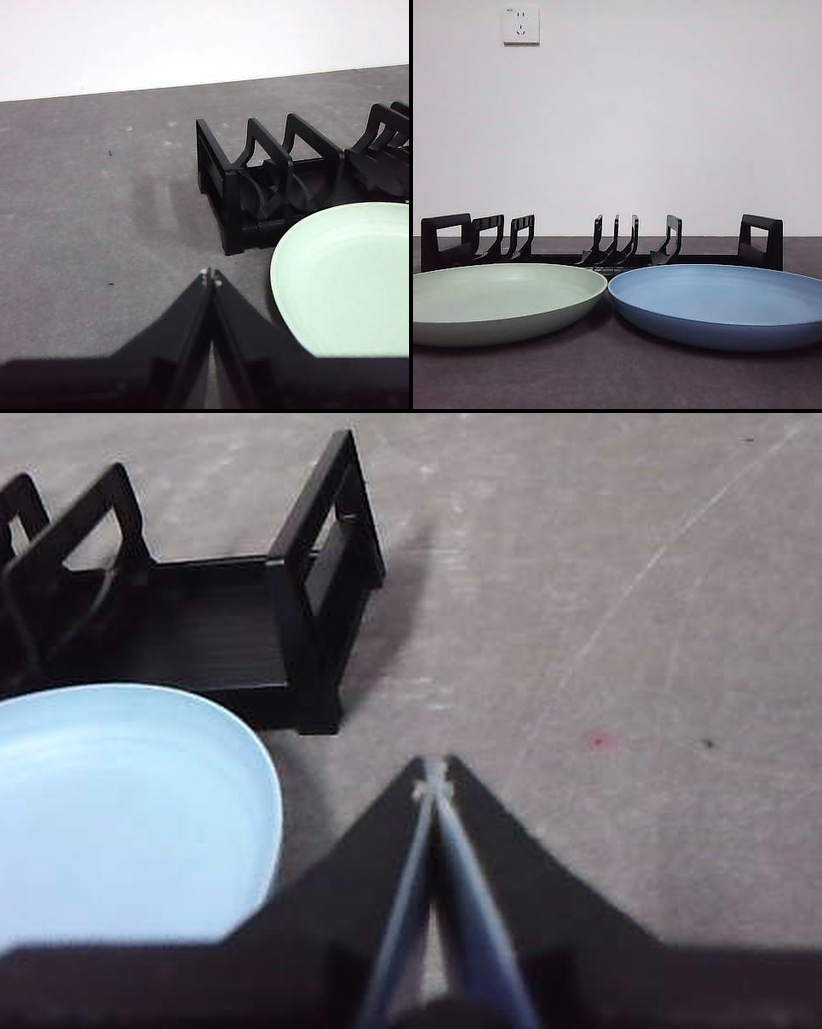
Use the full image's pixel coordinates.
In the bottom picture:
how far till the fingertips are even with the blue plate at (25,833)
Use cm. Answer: 15.1 cm.
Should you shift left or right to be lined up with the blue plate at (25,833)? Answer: Left.
